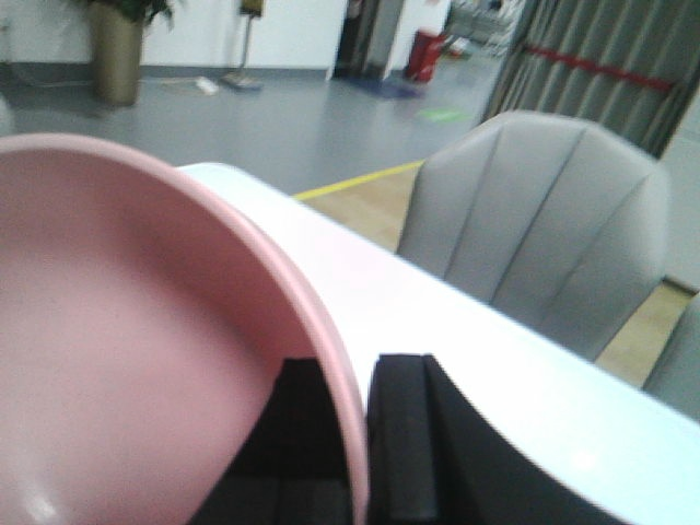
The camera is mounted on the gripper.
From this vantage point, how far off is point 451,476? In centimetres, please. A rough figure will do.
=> 8
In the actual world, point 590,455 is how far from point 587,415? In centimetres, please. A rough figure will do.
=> 6
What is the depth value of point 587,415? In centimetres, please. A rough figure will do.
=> 55
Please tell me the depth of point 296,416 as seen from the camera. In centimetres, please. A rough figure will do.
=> 9
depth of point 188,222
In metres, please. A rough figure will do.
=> 0.12
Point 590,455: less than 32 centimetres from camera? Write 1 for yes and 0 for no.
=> 0
